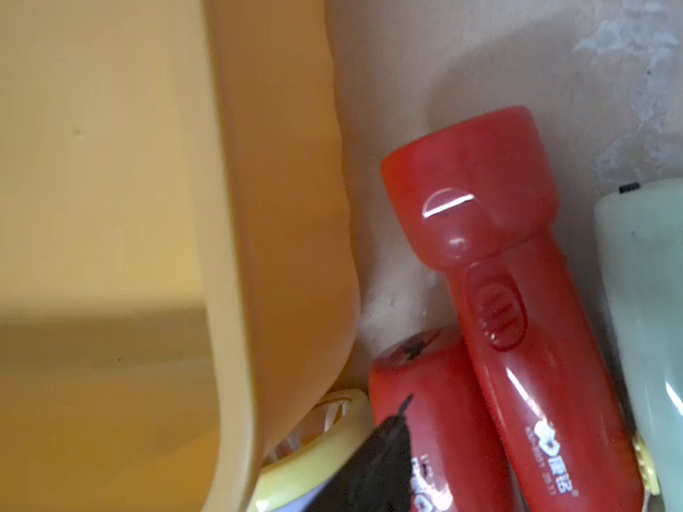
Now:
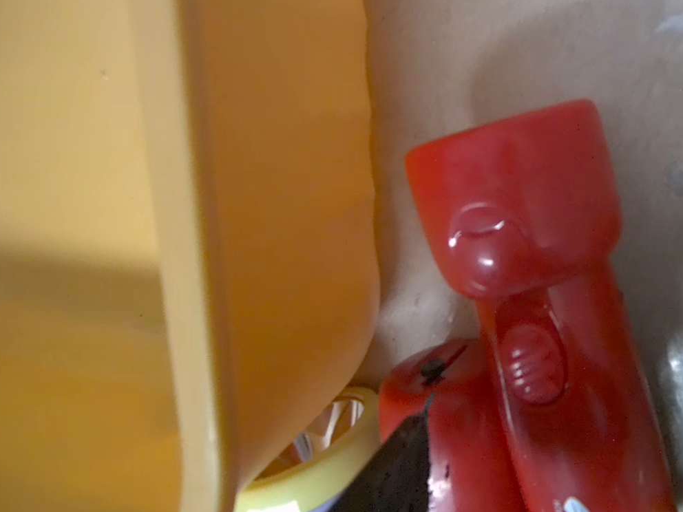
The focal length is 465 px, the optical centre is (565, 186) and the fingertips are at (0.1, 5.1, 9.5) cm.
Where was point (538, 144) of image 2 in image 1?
[485, 141]
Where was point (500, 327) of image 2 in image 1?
[468, 289]
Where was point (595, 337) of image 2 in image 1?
[545, 290]
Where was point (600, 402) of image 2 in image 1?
[555, 341]
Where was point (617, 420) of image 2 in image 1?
[570, 355]
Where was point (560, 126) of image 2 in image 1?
[501, 125]
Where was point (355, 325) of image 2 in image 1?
[342, 326]
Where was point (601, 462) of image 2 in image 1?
[559, 390]
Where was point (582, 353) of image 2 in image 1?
[536, 303]
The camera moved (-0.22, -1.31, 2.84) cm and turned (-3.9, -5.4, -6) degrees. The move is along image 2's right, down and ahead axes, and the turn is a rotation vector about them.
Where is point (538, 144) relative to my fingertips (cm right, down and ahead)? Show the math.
In image 1: (485, 141)
Lens distortion: small
Corrected for the turn = (485, 141) rotated by (3.9, 5.4, 6) degrees = (536, 104)
Parallax in y = 104 - 144 = -40 px
Pixels from centre = 104 - 186 = -82 px
Depth = (focal length × move down - pixels from centre × move ahead) / parallax = (465 × (-1.31) - (-82) × 2.84) / (-40) = (-609.15 - (-232.88)) / (-40) = -376.27 / (-40) = 9.4 cm
Right of the camera = (x - centre x) × depth / focal length = (538 - 565) × 9.4 / 465 = -0.5 cm
Down from the camera = (y - centre y) × depth / focal length = (144 - 186) × 9.4 / 465 = -0.8 cm
From the fingertips = (right, down, depth) - fingertips = (-0.5, -0.8, 9.4) - (0.1, 5.1, 9.5) = (-0.6, -5.9, -0.1) cm
Would the fingertips close on that exact spot? no
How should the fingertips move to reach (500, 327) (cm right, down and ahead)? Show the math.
In image 1: (468, 289)
Lens distortion: small
Corrected for the turn = (468, 289) rotated by (3.9, 5.4, 6) degrees = (506, 247)
Parallax in y = 247 - 327 = -80 px
Pixels from centre = 247 - 186 = 61 px
Depth = (focal length × move down - pixels from centre × move ahead) / parallax = (465 × (-1.31) - 61 × 2.84) / (-80) = (-609.15 - 173.24) / (-80) = -782.39 / (-80) = 9.8 cm
Right of the camera ≈ -1.4 cm
Down from the camera ≈ 2.8 cm
From the fingertips = (right, down, depth) - fingertips = (-1.4, 2.8, 9.8) - (0.1, 5.1, 9.5) = (-1.5, -2.3, 0.3) cm
Would the fingertips close on that exact spot? no
